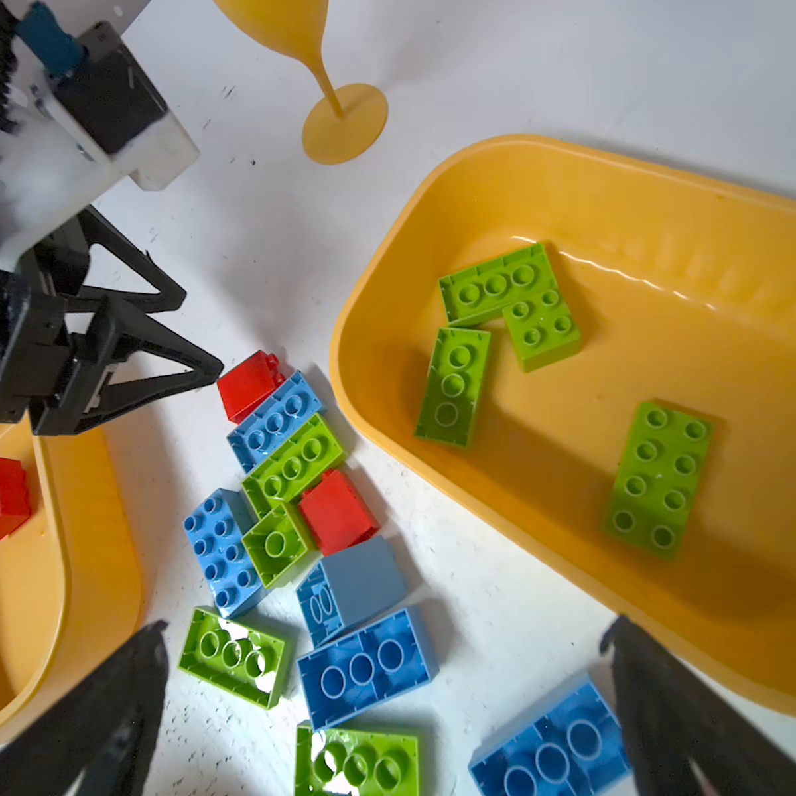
Query: The gripper is over the blue brick near column 355, row 584 and must go to the green brick near column 668, row 440. Which way across the image should it move, left or right?
Result: right
Query: If the blue brick near column 355, row 584 is towed to the right on screen, is it being pulled toward the green brick near column 668, row 440?
Result: yes
Query: Would packing the blue lego near column 293, row 404 away shrink the tally of items right of the gripper in the camera's view?
Result: no
